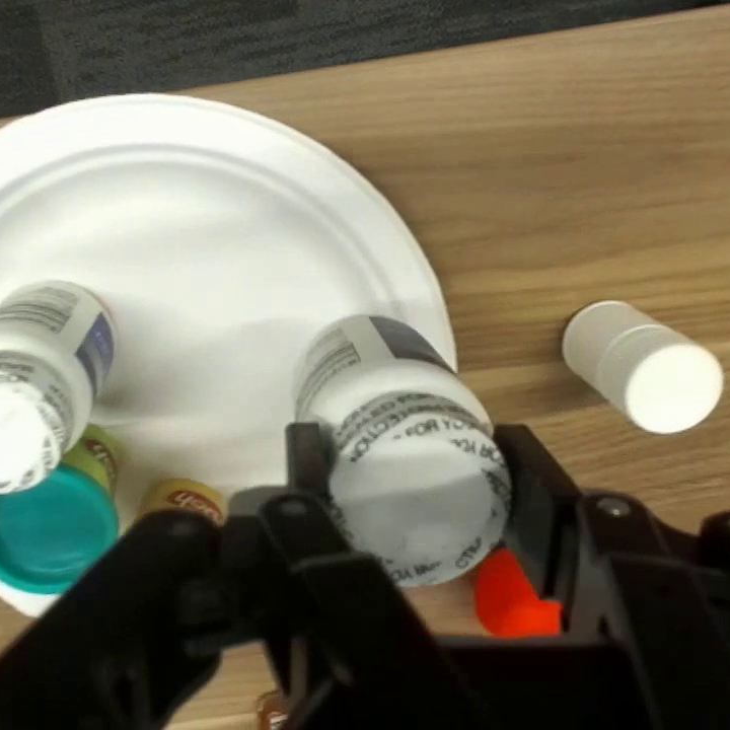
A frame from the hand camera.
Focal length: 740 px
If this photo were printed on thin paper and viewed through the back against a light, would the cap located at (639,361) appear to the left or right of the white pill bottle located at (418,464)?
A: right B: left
B

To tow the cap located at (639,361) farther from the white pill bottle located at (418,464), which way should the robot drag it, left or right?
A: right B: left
A

